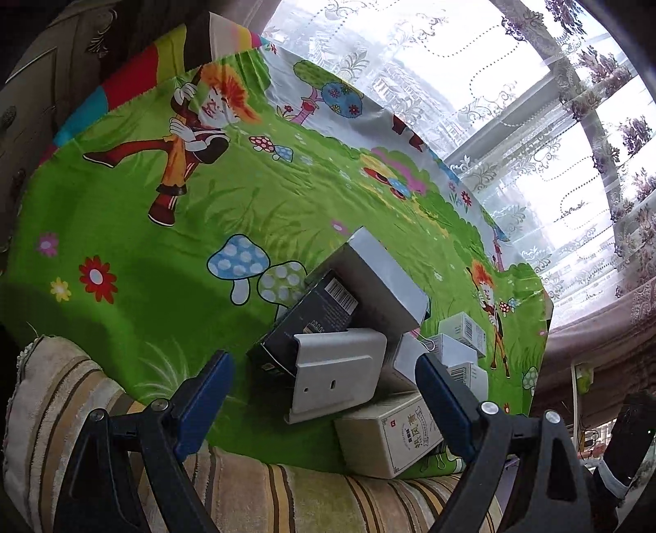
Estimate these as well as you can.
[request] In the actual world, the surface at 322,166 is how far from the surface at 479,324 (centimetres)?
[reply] 36.9
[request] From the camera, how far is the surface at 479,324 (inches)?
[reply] 15.1
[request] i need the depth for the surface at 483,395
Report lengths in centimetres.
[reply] 19.3
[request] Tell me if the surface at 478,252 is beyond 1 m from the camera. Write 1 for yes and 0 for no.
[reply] 0
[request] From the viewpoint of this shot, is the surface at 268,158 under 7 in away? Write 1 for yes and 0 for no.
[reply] 0
